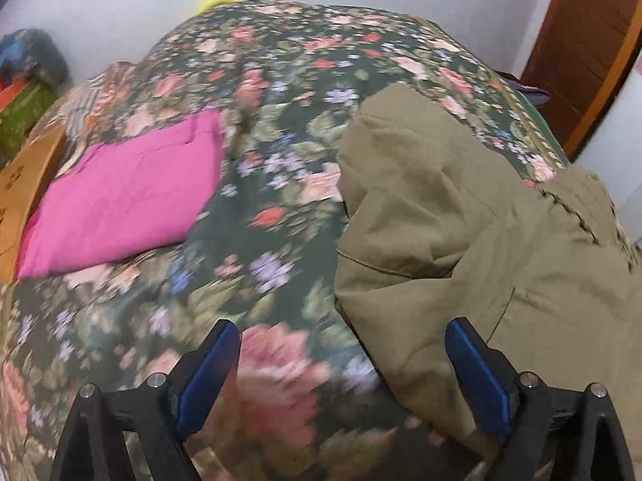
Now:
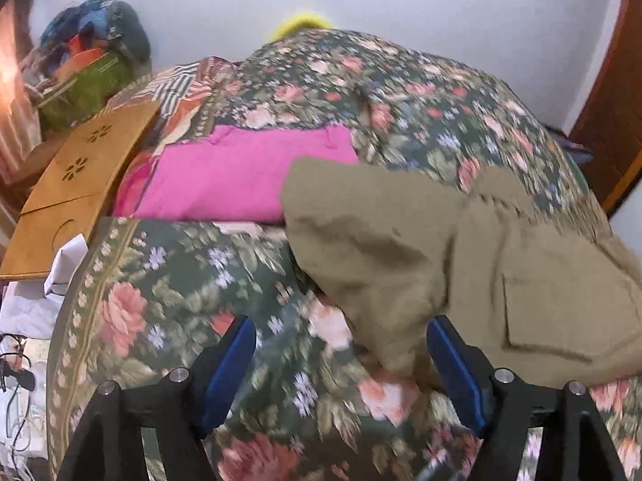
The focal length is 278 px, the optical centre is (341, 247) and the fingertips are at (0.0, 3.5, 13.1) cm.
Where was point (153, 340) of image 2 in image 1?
[36, 420]
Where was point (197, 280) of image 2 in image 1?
[50, 353]
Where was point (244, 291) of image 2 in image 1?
[85, 360]
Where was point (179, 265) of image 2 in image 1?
[37, 337]
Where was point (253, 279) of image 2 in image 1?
[89, 346]
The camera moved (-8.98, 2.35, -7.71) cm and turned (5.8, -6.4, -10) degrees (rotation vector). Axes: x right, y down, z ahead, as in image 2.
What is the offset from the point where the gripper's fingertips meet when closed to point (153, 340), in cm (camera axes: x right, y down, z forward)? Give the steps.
Same point in image 1: (36, 420)
Lens distortion: too large to triangulate
Depth ≈ 15.4 cm
Right of the camera ≈ -13.2 cm
Down from the camera ≈ 6.5 cm
From the fingertips = (right, down, depth) - fingertips = (-13.2, 6.5, 15.4) - (0.0, 3.5, 13.1) = (-13.2, 3.0, 2.3) cm
Would closing now pinch that exact spot? no
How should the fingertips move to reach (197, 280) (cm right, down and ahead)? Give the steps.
Same point in image 1: (50, 353)
Lens distortion: too large to triangulate
Depth ≈ 18.7 cm
Right of the camera ≈ -10.8 cm
Down from the camera ≈ 2.5 cm
From the fingertips = (right, down, depth) - fingertips = (-10.8, 2.5, 18.7) - (0.0, 3.5, 13.1) = (-10.8, -1.0, 5.6) cm
Would closing now pinch that exact spot? no
